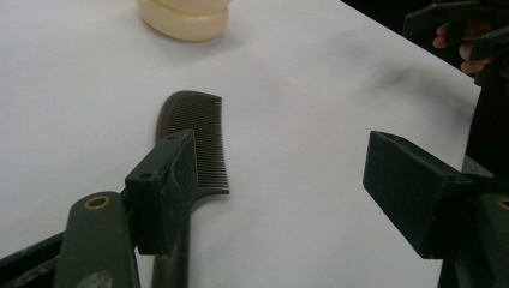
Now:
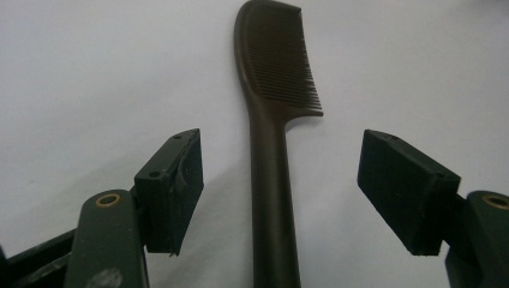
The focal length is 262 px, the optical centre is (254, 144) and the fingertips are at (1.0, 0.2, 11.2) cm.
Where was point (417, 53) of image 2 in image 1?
[321, 131]
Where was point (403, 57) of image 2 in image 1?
[310, 134]
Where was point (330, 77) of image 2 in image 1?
[241, 157]
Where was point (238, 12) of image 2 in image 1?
[164, 103]
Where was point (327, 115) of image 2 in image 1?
[234, 192]
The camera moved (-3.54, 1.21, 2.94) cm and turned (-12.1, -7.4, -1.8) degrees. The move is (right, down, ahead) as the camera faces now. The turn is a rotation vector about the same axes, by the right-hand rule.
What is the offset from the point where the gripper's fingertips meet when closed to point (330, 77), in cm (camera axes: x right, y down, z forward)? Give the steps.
In image 1: (241, 157)
Lens distortion: small
Corrected for the turn = (241, 157) rotated by (12.1, 7.4, 1.8) degrees = (276, 101)
Parallax in x = 276 - 330 = -54 px
Pixels from centre = 276 - 254 = 22 px
Depth = (focal length · move right - pixels from centre · move ahead) / parallax = (262 · (-3.54) - 22 · 2.94) / (-54) = (-927.48 - 64.68) / (-54) = -992.16 / (-54) = 18.4 cm
Right of the camera = (x - centre x) · depth / focal length = (330 - 254) · 18.4 / 262 = 5.3 cm
Down from the camera = (y - centre y) · depth / focal length = (77 - 144) · 18.4 / 262 = -4.7 cm
From the fingertips = (right, down, depth) - fingertips = (5.3, -4.7, 18.4) - (1.0, 0.2, 11.2) = (4.3, -4.9, 7.2) cm
Would the fingertips close on that exact spot? no
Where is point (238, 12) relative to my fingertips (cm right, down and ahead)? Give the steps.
In image 1: (164, 103)
Lens distortion: small
Corrected for the turn = (164, 103) rotated by (12.1, 7.4, 1.8) degrees = (199, 44)
Parallax in x = 199 - 238 = -39 px
Pixels from centre = 199 - 254 = -55 px
Depth = (focal length · move right - pixels from centre · move ahead) / parallax = (262 · (-3.54) - (-55) · 2.94) / (-39) = (-927.48 - (-161.7)) / (-39) = -765.78 / (-39) = 19.6 cm
Right of the camera = (x - centre x) · depth / focal length = (238 - 254) · 19.6 / 262 = -1.2 cm
Down from the camera = (y - centre y) · depth / focal length = (12 - 144) · 19.6 / 262 = -9.9 cm
From the fingertips = (right, down, depth) - fingertips = (-1.2, -9.9, 19.6) - (1.0, 0.2, 11.2) = (-2.2, -10.1, 8.4) cm
Would the fingertips close on that exact spot? no
